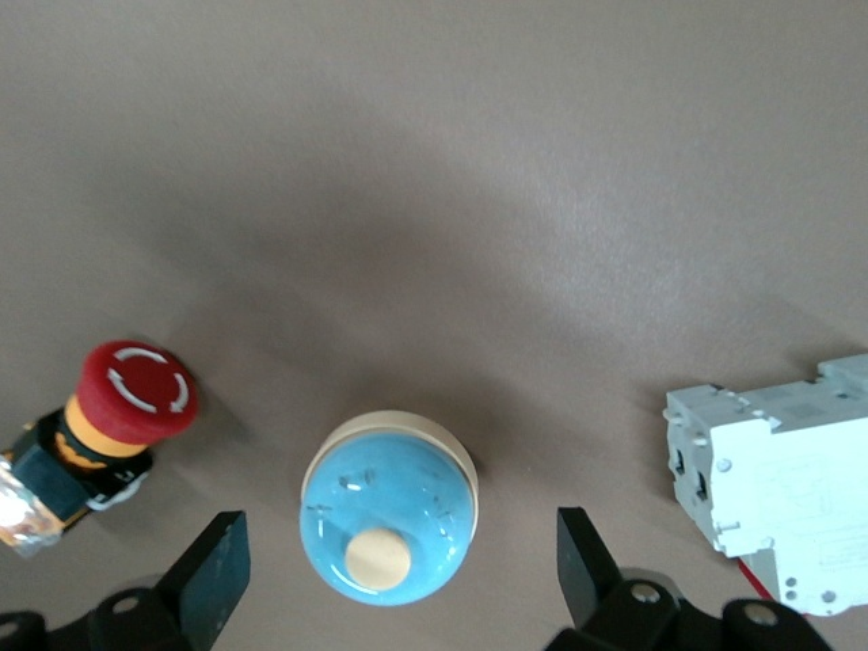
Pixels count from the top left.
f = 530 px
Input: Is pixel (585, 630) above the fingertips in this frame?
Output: Nope.
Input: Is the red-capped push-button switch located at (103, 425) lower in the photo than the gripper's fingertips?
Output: Nope.
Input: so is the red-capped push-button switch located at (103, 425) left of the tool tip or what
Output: Yep.
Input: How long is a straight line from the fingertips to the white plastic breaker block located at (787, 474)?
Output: Around 11.5 cm to the white plastic breaker block located at (787, 474).
